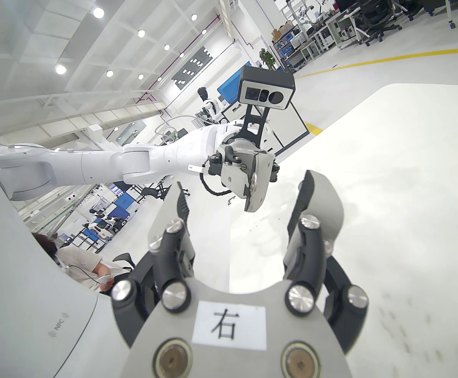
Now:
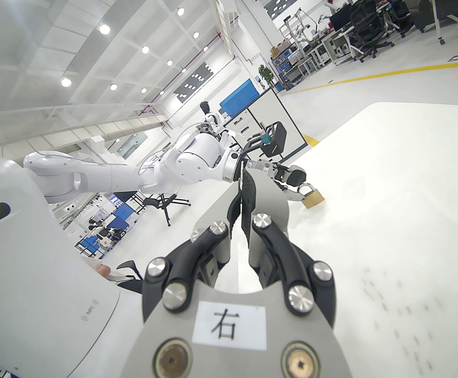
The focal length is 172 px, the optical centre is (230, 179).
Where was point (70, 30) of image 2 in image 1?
[62, 15]
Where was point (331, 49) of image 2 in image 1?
[335, 31]
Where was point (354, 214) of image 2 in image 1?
[364, 219]
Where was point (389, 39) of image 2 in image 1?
[397, 22]
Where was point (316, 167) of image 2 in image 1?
[319, 159]
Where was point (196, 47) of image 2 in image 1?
[194, 30]
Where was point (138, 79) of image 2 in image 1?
[135, 65]
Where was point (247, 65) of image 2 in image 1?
[248, 49]
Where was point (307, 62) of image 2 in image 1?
[310, 45]
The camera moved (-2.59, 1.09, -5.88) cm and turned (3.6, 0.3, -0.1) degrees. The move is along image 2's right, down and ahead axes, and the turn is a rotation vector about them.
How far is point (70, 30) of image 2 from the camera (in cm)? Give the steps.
Match in image 1: (62, 15)
Lens distortion: too large to triangulate
Depth: about 251.1 cm
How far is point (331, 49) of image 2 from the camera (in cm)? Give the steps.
Match in image 1: (335, 31)
Lens distortion: too large to triangulate
Depth: about 371.9 cm
